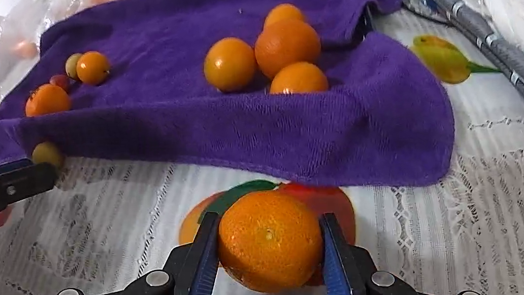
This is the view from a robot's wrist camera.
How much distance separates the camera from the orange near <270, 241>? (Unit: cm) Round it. About 10 centimeters
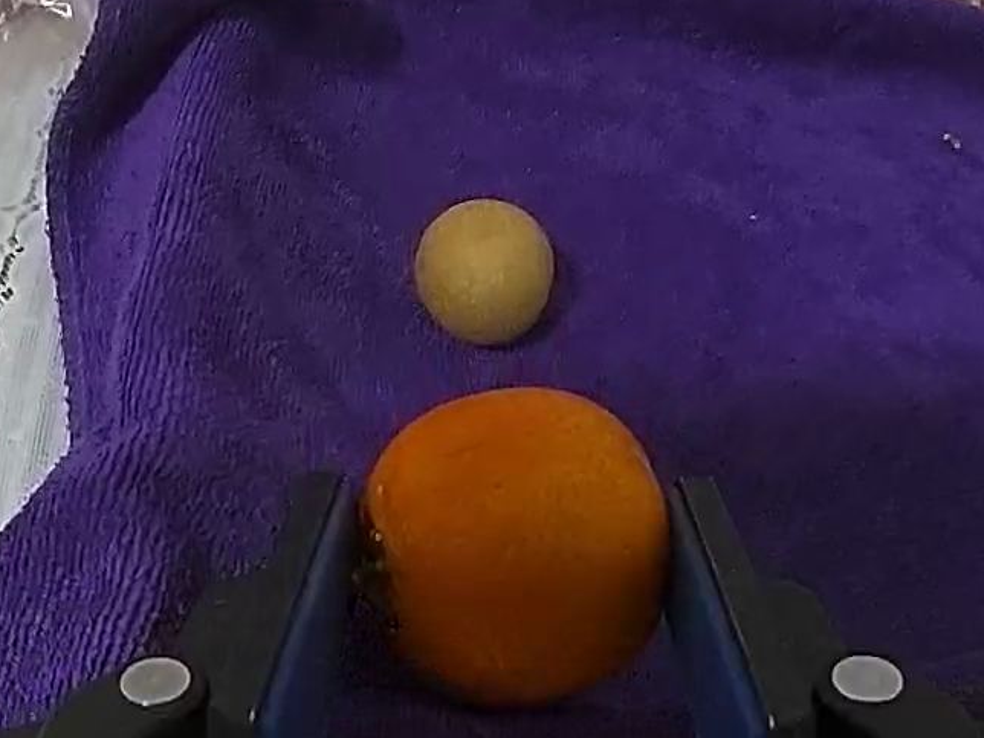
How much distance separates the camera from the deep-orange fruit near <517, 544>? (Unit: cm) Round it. About 10 centimeters
